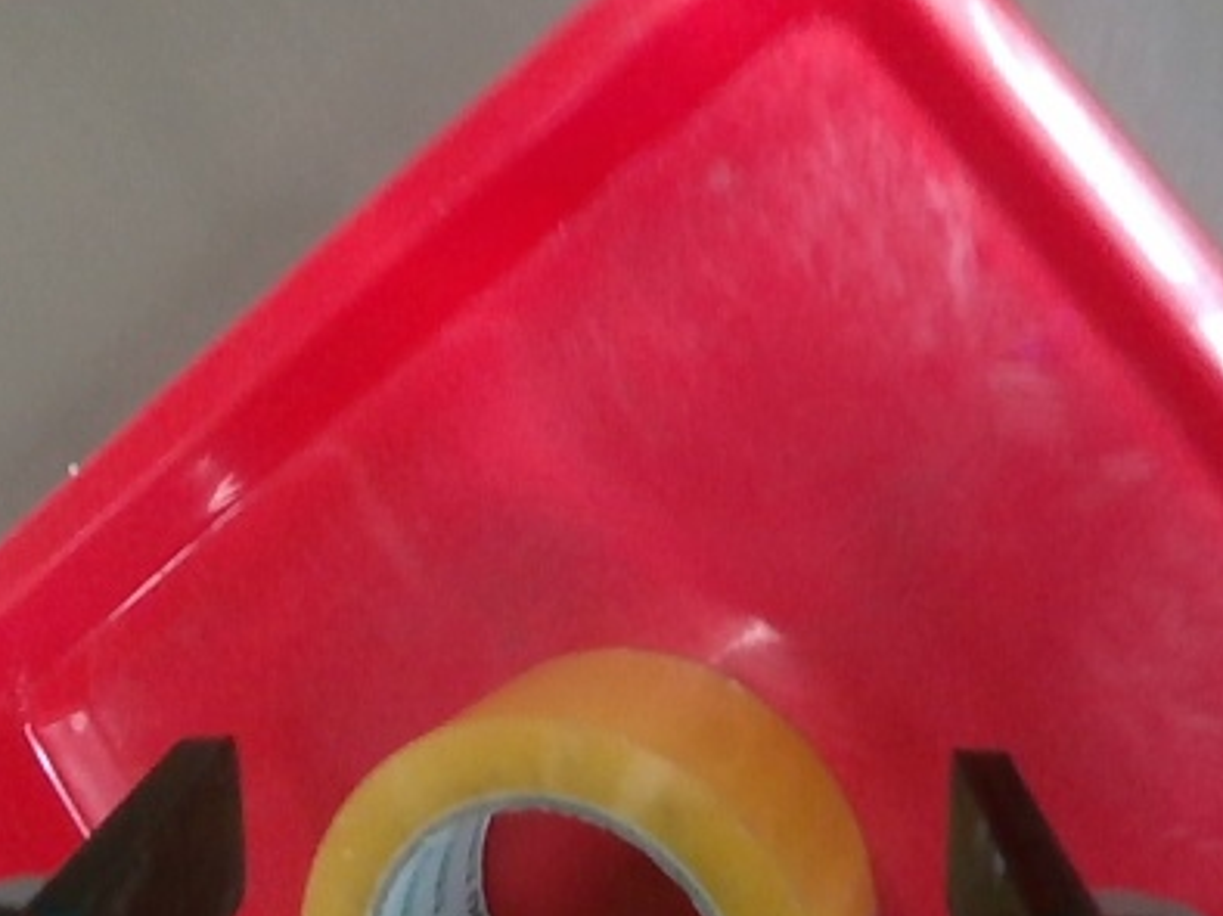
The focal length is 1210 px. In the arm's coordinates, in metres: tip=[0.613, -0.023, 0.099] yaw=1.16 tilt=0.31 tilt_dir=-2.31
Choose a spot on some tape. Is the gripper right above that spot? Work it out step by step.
Tape: at (613, 811)
Where the gripper would land: (772, 599)
Offset right in the image: about -0.014 m
Offset up in the image: about -0.023 m
Image right, in the arm's axes = (cos(yaw), sin(yaw)) = (cos(1.16), sin(1.16)) = (0.399, 0.917)
Image up, in the arm's axes = (-sin(yaw), cos(yaw)) = (-0.917, 0.399)
Move = offset right * image right + offset up * image up = -0.014 * (0.399, 0.917) + (-0.023) * (-0.917, 0.399) = (0.016, -0.022) m
Target = tip + move = (0.613, -0.023) + (0.016, -0.022) = (0.629, -0.045) m
Length of the move = sqrt(0.016^2 + (-0.022)^2) = 0.027 m
Lined up (within 0.02 m)? 0.027 >= 0.02, so no
